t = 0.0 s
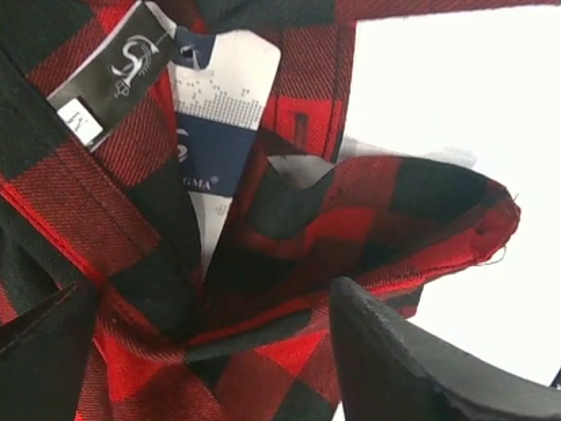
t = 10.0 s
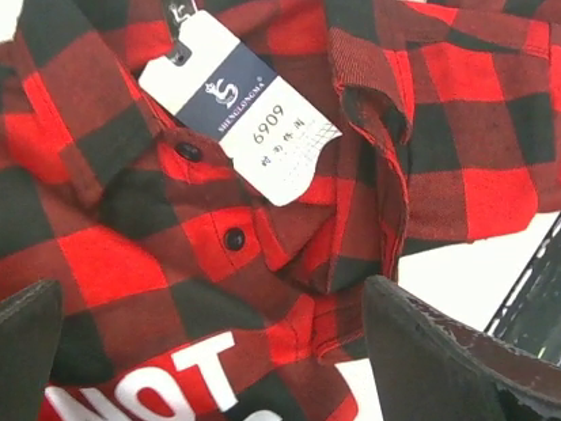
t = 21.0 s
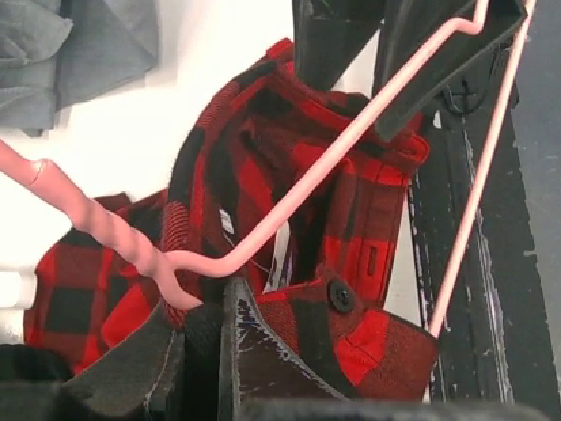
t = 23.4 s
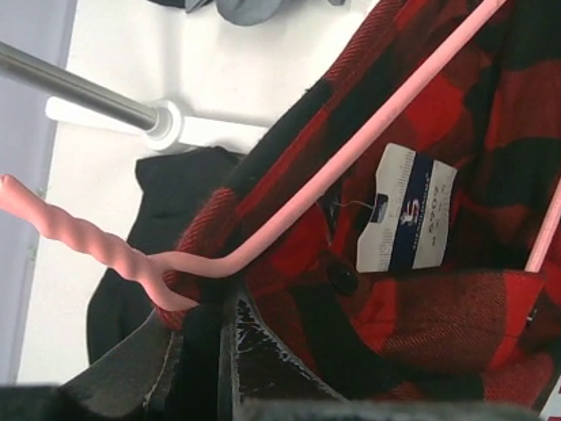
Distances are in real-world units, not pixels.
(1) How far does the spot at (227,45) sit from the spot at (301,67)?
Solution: 9.2 cm.
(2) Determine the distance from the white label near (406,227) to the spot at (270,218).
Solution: 10.6 cm.
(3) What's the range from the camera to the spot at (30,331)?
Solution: 66.1 cm.
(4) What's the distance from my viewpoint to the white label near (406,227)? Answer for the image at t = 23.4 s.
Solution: 21.9 cm.
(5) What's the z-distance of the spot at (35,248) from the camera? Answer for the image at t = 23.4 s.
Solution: 67.3 cm.
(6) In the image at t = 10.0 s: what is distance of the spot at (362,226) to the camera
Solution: 25.6 cm.
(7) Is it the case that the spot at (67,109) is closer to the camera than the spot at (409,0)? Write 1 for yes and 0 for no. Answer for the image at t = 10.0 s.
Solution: 1
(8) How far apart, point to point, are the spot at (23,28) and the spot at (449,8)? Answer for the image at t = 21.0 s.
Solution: 36.9 cm.
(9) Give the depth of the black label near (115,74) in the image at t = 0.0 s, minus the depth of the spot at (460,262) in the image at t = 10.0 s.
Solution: -22.9 cm.
